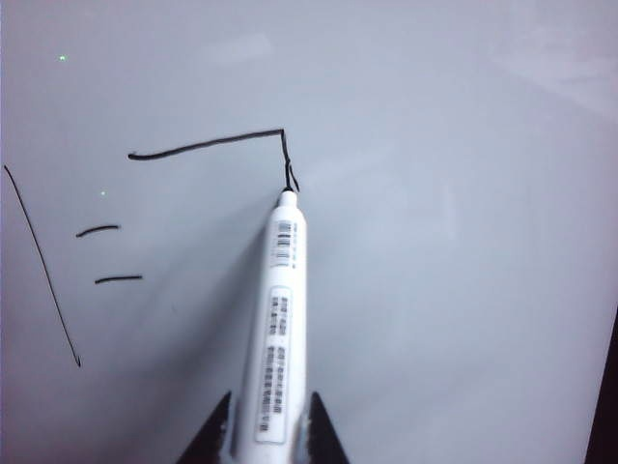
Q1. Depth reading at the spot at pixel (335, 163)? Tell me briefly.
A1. Estimated at 17.0 centimetres.

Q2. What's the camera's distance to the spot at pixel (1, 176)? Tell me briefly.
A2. Roughly 21.7 centimetres from the viewpoint.

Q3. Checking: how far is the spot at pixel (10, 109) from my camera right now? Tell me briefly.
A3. About 19.9 centimetres.

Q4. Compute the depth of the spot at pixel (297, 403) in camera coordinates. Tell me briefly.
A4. Maybe 9.9 centimetres.

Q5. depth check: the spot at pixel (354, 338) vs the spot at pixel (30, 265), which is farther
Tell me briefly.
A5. The spot at pixel (30, 265).

